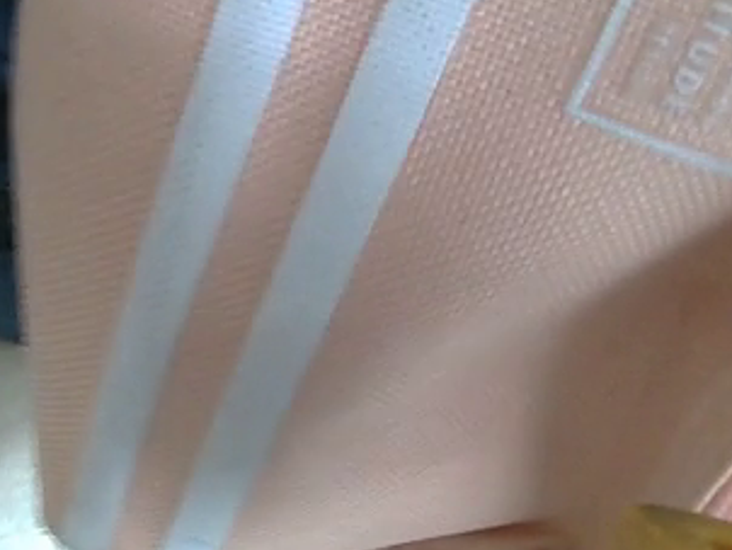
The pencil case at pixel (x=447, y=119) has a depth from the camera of 80 millimeters.
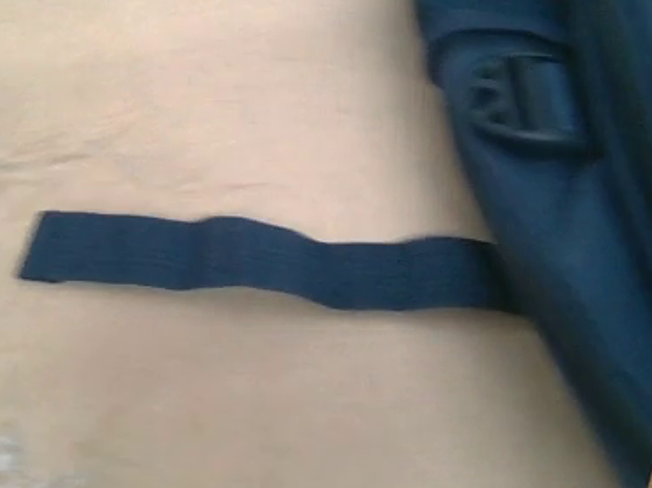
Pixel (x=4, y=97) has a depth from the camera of 251 millimeters.
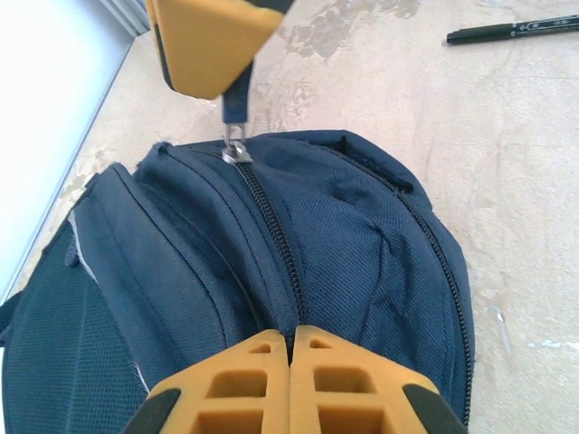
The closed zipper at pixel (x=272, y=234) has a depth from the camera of 121 millimeters.
